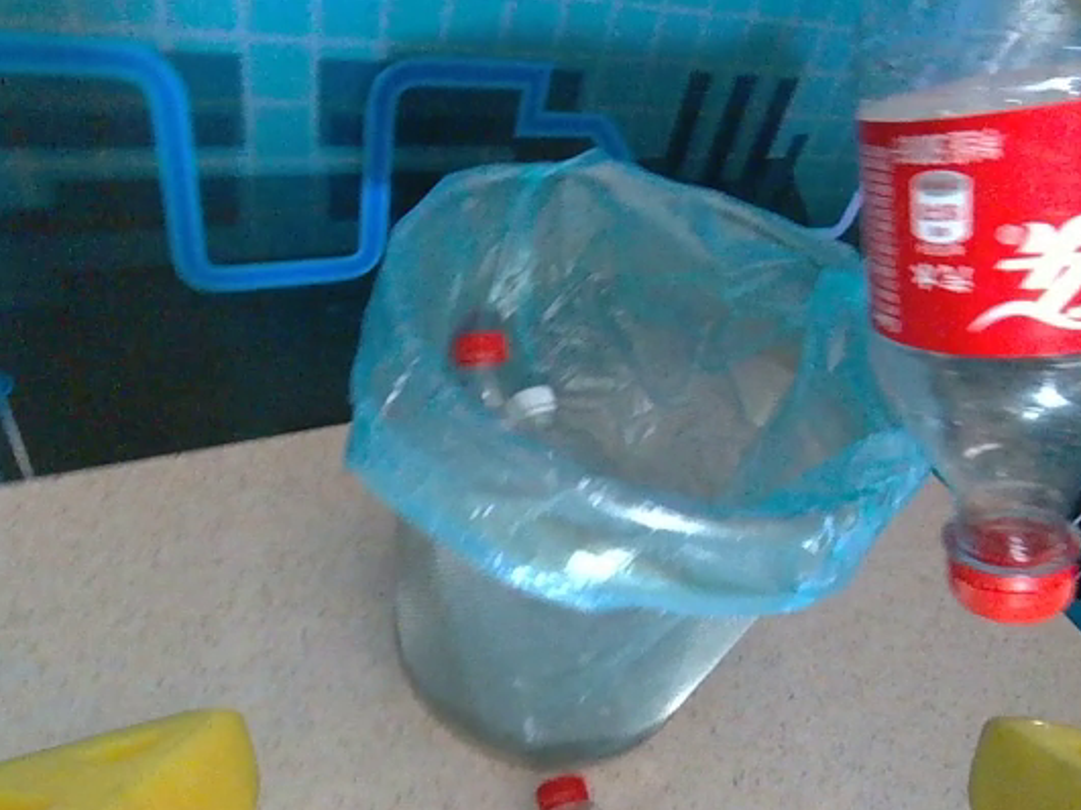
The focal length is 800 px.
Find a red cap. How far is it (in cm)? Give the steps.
Location: (560, 792)
Endpoints: (536, 799), (587, 786)
Size in pixels = √((587 - 536)² + (799 - 786)²) = 53 px
Real size ≈ 3.0 cm
Depth = focal length · real size / size in pixels = 800 · 3.0 / 53 = 45.3 cm
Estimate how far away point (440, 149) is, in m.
0.516
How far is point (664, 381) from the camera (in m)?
0.521
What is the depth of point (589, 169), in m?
0.439
